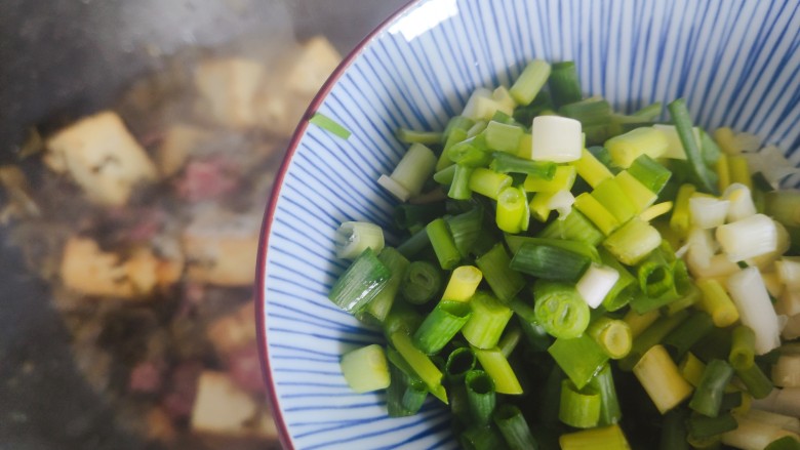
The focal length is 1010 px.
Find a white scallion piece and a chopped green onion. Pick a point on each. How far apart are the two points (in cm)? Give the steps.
White scallion piece: at (755, 308), depth ≈ 20.1 cm
Chopped green onion: at (690, 144), depth ≈ 21.0 cm
Difference across the image ≈ 3.5 cm
Depth difference = 21.0 - 20.1 = 0.9 cm
Straight-line distance = √(difference across the image² + depth difference²) = √(3.5² + 0.9²) = 3.6 cm
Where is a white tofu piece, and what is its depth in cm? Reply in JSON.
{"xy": [101, 158], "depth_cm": 26.1}
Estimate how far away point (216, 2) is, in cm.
28.0
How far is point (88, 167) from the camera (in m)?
0.26
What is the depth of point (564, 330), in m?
0.19
